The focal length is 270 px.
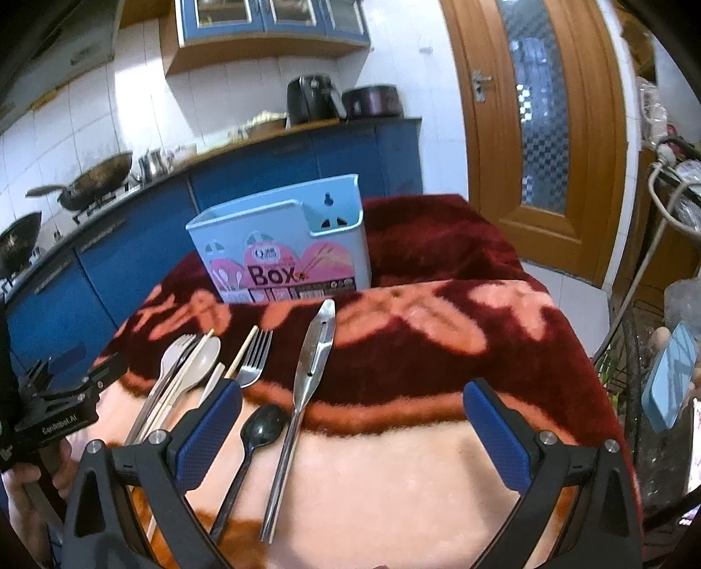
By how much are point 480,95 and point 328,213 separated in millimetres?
1307

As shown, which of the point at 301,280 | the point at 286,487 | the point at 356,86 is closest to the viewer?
the point at 286,487

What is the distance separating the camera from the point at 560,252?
1.090m

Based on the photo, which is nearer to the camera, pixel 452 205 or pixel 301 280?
pixel 301 280

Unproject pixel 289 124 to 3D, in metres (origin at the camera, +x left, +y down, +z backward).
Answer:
(0.302, -0.875, -1.075)

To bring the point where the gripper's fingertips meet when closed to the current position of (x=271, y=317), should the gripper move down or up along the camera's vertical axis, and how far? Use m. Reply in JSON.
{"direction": "up", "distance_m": 0.023}

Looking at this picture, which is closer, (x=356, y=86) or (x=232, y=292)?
(x=232, y=292)

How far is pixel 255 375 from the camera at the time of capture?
0.204m

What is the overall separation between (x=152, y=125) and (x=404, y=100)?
131.6 cm

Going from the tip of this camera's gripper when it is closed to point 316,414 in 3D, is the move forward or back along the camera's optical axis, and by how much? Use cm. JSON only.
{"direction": "forward", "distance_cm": 3.7}

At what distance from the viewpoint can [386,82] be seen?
46.18 inches

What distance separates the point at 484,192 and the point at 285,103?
1204mm

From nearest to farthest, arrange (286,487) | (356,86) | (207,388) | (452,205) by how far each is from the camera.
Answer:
1. (286,487)
2. (207,388)
3. (452,205)
4. (356,86)

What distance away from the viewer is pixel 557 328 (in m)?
0.178

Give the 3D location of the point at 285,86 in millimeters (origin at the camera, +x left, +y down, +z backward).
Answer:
(370, -1218, -1101)

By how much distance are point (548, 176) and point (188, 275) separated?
1.483m

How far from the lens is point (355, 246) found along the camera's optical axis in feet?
0.827

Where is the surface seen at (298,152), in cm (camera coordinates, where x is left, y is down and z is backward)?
(18.6, -53.0, -82.2)

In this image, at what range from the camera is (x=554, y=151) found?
33.36 inches

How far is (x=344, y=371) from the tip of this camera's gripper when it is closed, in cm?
6.5

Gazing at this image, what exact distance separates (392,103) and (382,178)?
459mm

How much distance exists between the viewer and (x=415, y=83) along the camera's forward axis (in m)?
1.084

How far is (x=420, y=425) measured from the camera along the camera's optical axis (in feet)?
0.481

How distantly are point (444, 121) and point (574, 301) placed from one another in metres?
1.148

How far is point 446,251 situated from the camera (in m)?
0.310

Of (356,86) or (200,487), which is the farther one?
(356,86)

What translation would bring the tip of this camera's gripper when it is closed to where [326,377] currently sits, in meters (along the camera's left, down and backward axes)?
(0.019, 0.017, -0.062)
